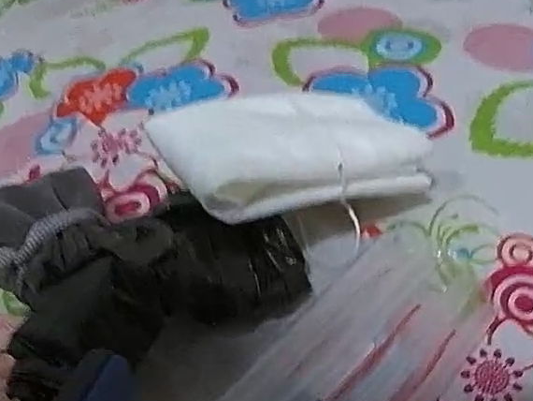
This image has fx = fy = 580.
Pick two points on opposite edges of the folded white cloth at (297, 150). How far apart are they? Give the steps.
Actual span ~ 9.0 cm
Opposite edges: (169, 170), (422, 131)
Apparent span = sqrt((422 - 169)**2 + (170 - 131)**2) = 256 px
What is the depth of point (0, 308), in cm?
20.4
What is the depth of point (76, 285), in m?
0.155
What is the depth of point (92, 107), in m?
0.317
